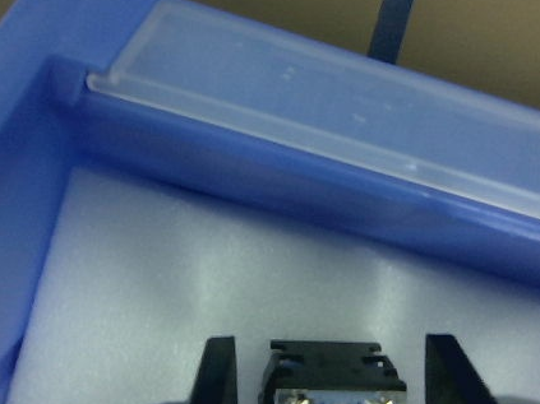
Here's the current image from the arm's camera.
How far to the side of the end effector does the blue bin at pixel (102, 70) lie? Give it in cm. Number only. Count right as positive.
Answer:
-5.1
